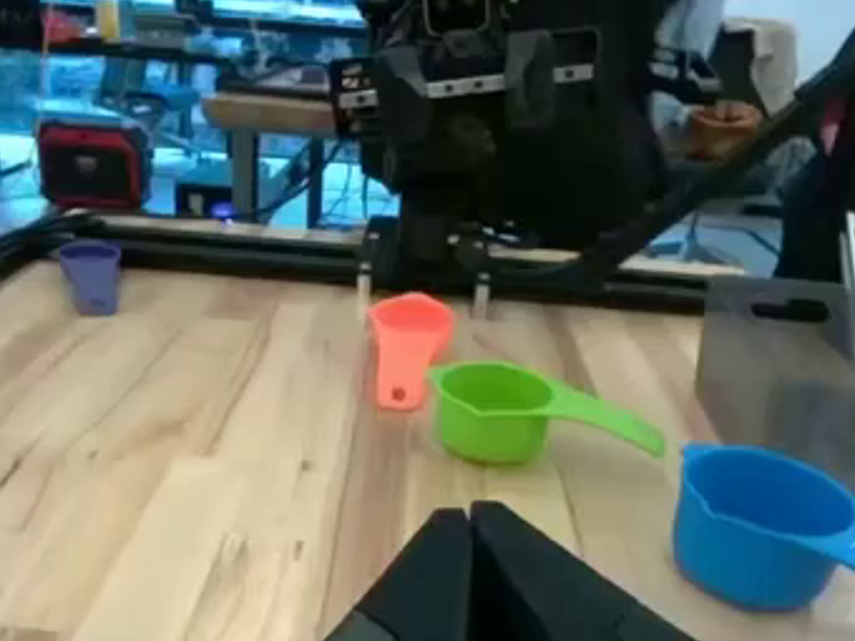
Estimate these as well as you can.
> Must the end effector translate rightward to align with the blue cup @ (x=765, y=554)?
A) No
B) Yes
B
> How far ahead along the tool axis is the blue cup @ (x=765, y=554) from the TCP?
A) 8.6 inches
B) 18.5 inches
A
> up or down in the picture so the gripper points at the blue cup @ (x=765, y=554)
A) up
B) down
B
